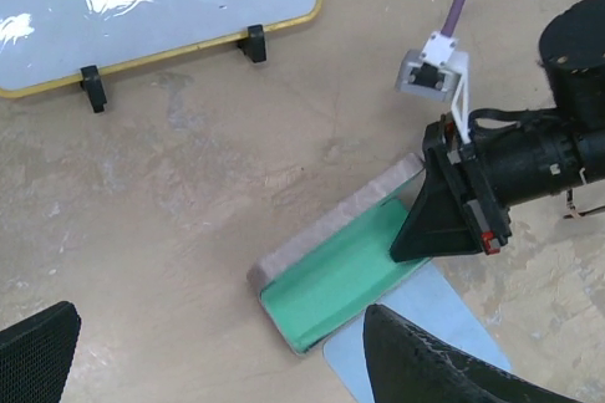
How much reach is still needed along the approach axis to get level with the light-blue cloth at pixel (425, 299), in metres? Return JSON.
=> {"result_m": 0.174}
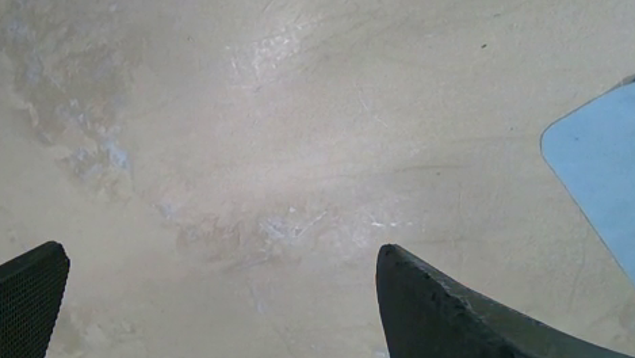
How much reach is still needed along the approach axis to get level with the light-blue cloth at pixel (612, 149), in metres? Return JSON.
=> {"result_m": 0.093}
